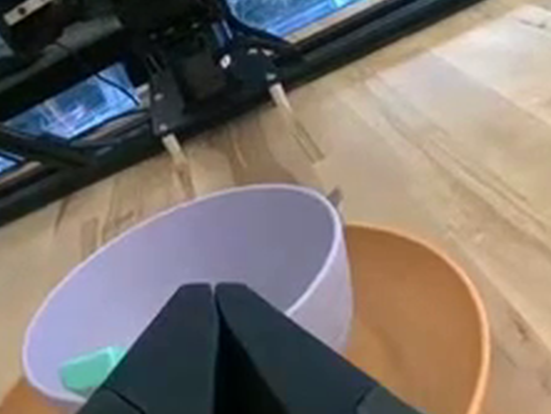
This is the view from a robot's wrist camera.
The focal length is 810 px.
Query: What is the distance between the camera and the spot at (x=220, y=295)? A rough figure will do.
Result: Roughly 0.10 meters
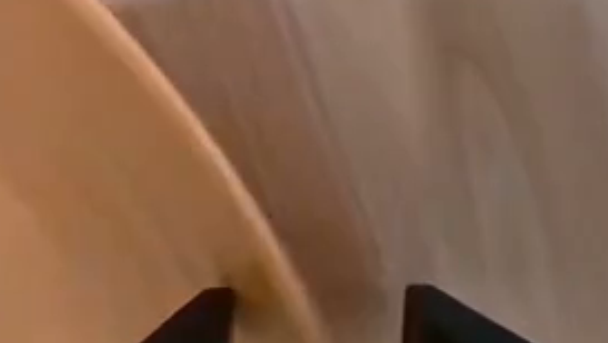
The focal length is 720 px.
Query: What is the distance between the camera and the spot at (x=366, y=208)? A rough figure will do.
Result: Roughly 0.11 meters
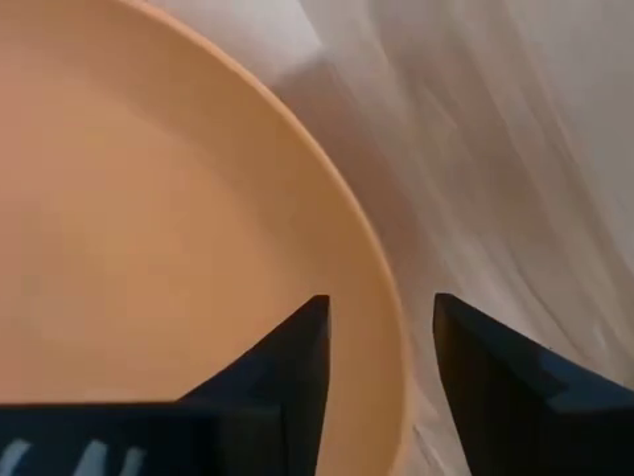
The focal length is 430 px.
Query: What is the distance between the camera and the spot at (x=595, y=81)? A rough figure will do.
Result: Roughly 0.12 meters
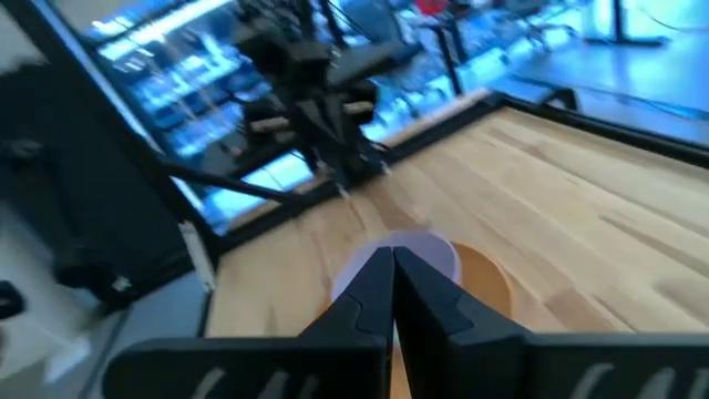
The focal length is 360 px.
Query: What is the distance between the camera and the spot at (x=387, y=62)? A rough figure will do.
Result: Roughly 1.17 meters
